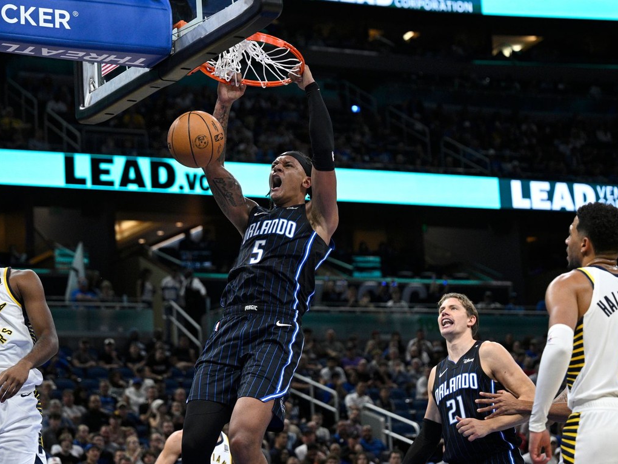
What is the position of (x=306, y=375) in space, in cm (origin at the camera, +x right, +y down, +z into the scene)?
(-4, 255, 1738)

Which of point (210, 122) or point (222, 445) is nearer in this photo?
point (210, 122)

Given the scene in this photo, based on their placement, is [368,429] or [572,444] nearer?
[572,444]

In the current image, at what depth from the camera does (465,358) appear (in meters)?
6.83

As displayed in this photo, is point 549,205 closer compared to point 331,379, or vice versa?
point 331,379

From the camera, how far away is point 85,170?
2297 centimetres

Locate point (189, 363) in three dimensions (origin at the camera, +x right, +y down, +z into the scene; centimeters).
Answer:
(-214, 234, 1736)

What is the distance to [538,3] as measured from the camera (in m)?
33.2

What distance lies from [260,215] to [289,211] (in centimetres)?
23

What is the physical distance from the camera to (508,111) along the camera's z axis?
33.7 m

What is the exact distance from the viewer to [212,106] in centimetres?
2678

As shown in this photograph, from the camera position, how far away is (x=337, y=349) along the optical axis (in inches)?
749

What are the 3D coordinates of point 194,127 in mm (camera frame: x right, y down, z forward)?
(-734, -670, 6216)

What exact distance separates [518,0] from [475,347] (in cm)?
2823

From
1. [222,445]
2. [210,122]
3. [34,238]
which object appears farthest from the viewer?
[34,238]

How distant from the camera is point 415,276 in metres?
26.7

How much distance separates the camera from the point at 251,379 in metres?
5.46

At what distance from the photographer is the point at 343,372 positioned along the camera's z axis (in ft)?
57.3

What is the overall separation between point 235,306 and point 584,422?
87.5 inches

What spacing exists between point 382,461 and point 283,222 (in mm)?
9088

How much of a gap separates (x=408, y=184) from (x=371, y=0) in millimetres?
6937

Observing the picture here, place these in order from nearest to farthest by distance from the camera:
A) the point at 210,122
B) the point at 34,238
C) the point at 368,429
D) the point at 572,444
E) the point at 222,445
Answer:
1. the point at 572,444
2. the point at 210,122
3. the point at 222,445
4. the point at 368,429
5. the point at 34,238

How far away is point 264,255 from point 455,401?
1.80 m
